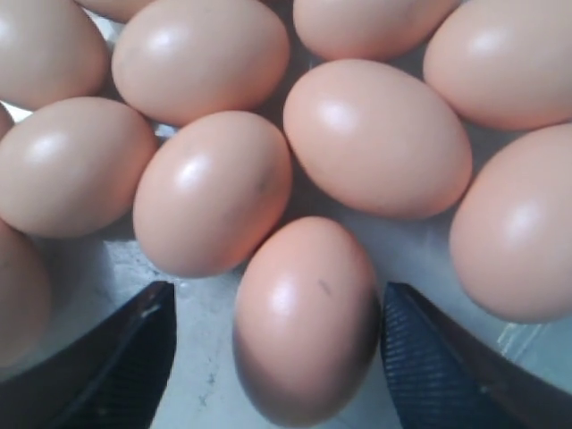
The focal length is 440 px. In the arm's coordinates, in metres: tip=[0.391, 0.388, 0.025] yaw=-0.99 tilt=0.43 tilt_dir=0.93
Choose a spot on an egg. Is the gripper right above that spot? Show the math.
Egg: pixel (74, 160)
Spot straight below the gripper: (282, 312)
Offset right in the picture ~ -0.057 m
Offset up in the picture ~ 0.040 m
Picture right, in the arm's axes = (cos(yaw), sin(yaw)) = (cos(-0.99), sin(-0.99)) = (0.549, -0.836)
Picture up, in the arm's axes = (-sin(yaw), cos(yaw)) = (0.836, 0.549)
Move = offset right * picture right + offset up * picture up = -0.057 * (0.549, -0.836) + 0.040 * (0.836, 0.549) = (0.002, 0.070) m
New position = tip + move = (0.391, 0.388) + (0.002, 0.070) = (0.393, 0.458) m
Length of the move = sqrt(0.002**2 + 0.070**2) = 0.070 m
Lined up (within 0.02 m)? 0.070 >= 0.02, so no
